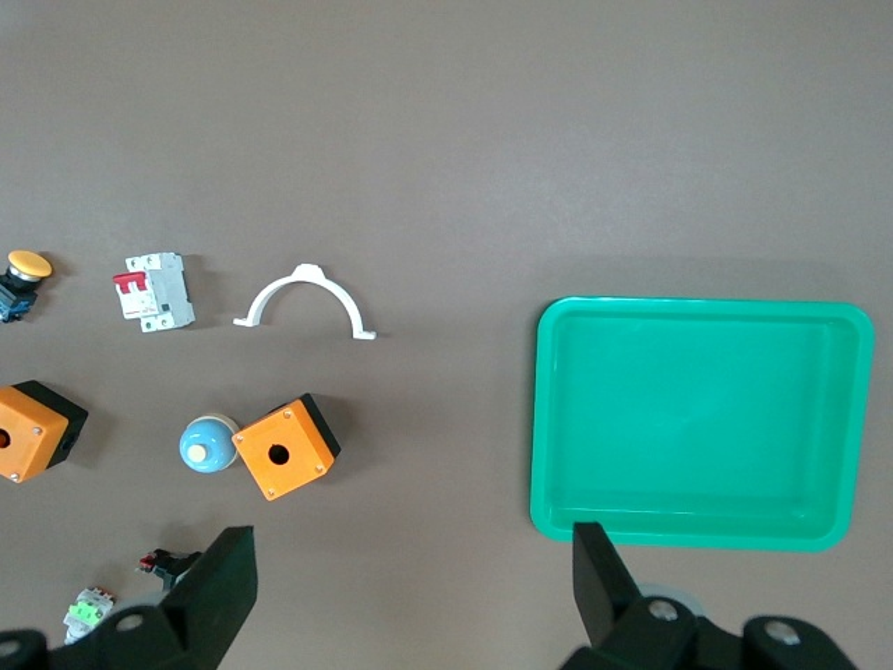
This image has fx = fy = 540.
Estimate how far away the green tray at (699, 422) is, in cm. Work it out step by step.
True span ≈ 32.3 cm
Opposite edges: (535, 416), (861, 428)
Apparent span = sqrt((861 - 535)^2 + (428 - 416)^2) = 326 px
Depth = focal length * true span / apparent span = 540 * 32.3 / 326 = 53.5 cm
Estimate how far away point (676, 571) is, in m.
0.599
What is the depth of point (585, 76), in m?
0.527
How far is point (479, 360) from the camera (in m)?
0.578
